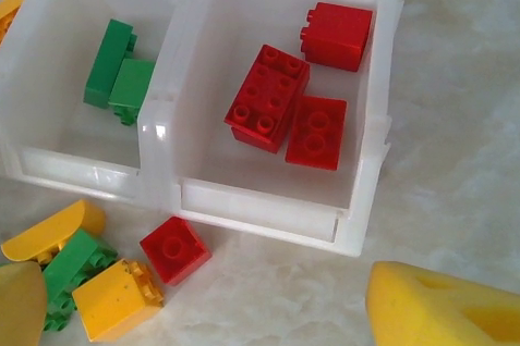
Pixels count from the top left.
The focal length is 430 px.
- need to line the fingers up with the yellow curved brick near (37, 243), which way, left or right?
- left
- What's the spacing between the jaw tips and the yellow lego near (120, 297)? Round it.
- ~7 in
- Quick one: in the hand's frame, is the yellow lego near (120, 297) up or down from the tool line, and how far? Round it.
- down 5 in
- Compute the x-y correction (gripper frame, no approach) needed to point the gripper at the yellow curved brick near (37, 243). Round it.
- left 4 in, down 5 in
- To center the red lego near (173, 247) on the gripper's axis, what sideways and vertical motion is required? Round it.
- left 1 in, down 4 in
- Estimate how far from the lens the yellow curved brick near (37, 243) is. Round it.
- ~11 in
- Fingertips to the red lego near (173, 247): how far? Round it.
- ~7 in
